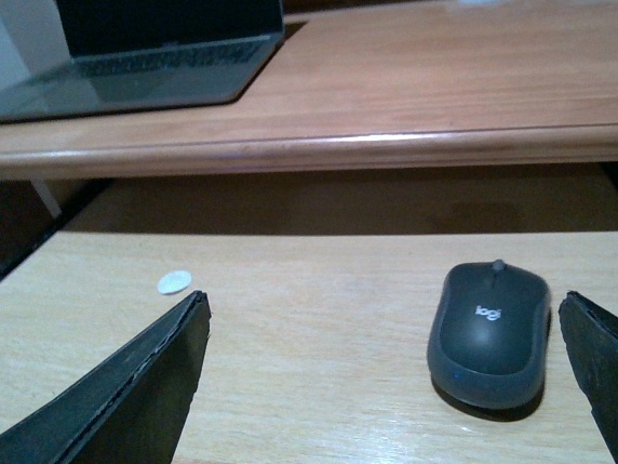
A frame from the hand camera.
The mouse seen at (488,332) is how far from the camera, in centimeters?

Depth: 20.7 centimeters.

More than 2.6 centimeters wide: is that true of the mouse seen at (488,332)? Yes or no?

Yes

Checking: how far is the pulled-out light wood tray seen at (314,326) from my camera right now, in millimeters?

That's 272 millimeters.

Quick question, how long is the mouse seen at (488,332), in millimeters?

I'd say 80 millimeters.

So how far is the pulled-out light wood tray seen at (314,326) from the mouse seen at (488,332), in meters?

Around 0.110 meters.

